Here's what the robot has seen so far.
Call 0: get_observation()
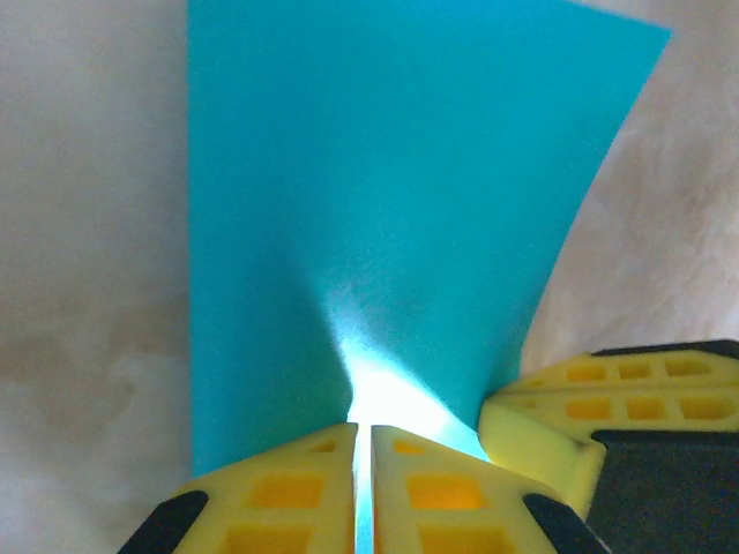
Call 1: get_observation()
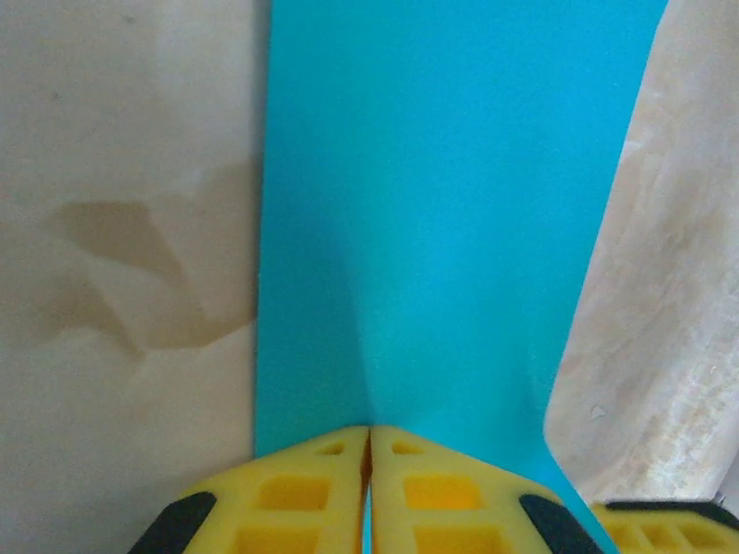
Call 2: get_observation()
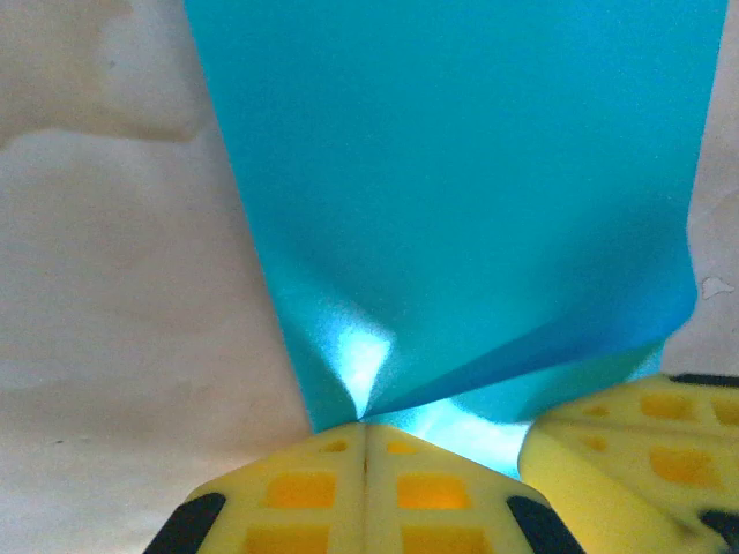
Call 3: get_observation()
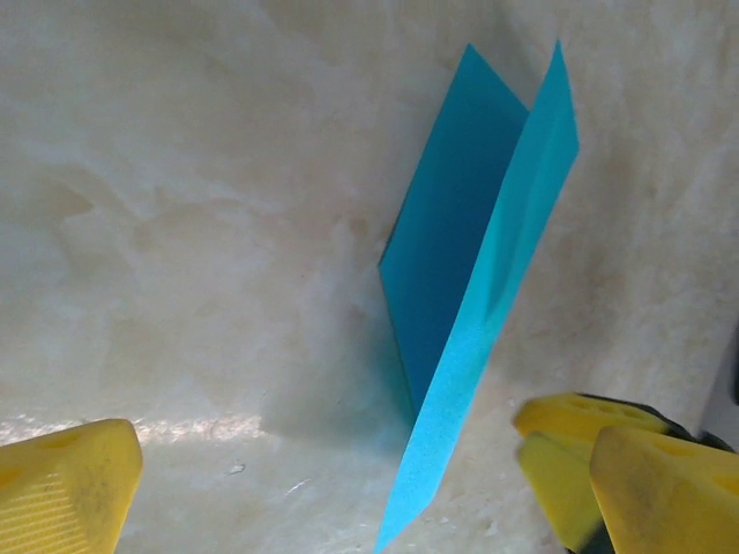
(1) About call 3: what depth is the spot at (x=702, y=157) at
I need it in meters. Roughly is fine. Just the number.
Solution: 0.38
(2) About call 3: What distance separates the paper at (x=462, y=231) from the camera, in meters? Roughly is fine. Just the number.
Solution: 0.21
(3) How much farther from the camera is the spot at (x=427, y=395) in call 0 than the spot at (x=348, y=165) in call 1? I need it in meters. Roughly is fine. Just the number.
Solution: 0.05
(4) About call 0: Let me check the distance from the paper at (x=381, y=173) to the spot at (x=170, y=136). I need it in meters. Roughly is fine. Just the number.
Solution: 0.04
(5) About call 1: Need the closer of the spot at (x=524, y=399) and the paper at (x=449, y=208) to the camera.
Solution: paper at (x=449, y=208)
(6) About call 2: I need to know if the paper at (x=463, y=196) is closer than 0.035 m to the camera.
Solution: no
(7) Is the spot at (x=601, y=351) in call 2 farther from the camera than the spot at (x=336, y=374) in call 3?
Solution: no
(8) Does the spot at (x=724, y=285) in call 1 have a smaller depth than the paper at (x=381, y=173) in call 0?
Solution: no
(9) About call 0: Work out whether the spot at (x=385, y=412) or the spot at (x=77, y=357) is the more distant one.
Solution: spot at (x=385, y=412)
